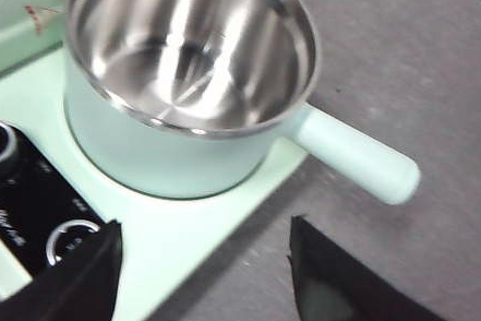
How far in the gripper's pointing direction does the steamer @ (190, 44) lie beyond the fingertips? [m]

0.260 m.

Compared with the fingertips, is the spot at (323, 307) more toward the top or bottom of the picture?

Bottom.

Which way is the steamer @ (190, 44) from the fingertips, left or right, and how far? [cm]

Left: 1.1 cm.

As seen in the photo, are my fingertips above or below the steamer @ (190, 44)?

Below.

